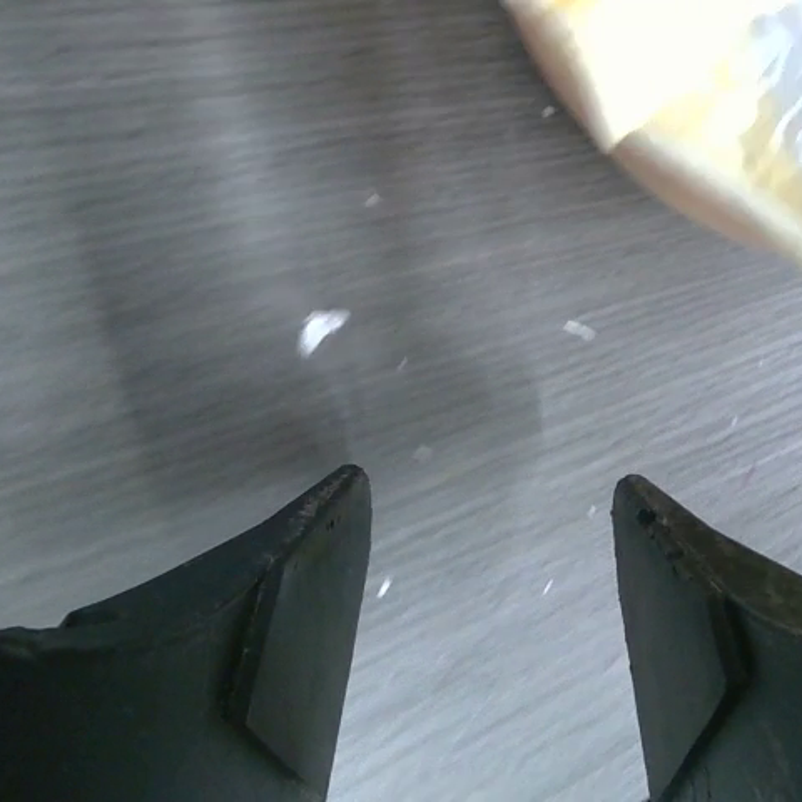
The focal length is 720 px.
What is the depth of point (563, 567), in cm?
19.8
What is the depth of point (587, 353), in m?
0.181
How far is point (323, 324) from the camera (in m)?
0.143
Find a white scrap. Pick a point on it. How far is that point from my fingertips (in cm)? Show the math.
Where the fingertips would meet: pixel (488, 492), depth ≈ 14.9 cm
White scrap: pixel (326, 321), depth ≈ 14.3 cm
Forward = object depth − fingertip depth = 14.3 − 14.9 = -0.6 cm
Right of the fingertips ≈ -3.2 cm
Down from the fingertips ≈ -3.4 cm
Distance = √(forward² + right² + down²) = √((-0.6)² + (-3.2)² + (-3.4)²) = 4.7 cm
